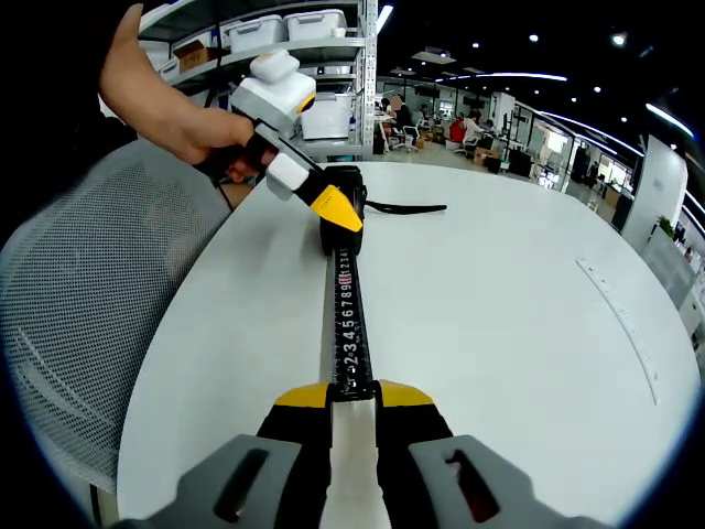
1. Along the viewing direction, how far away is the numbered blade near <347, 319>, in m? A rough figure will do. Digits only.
0.16
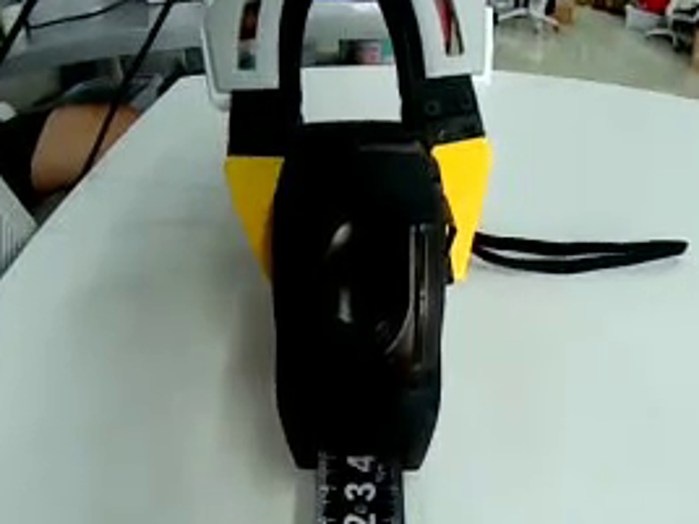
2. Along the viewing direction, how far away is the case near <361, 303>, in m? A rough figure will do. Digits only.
0.13
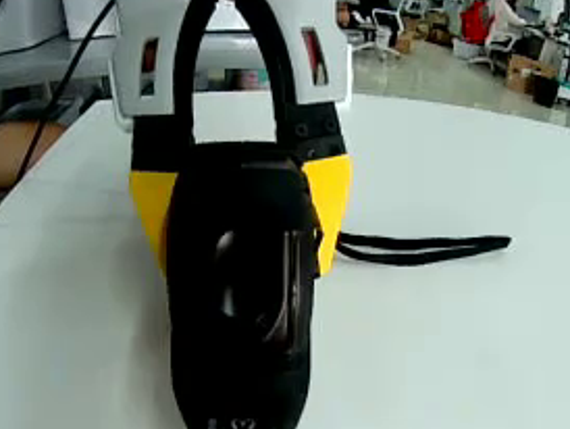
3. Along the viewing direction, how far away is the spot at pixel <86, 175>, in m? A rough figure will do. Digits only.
0.32
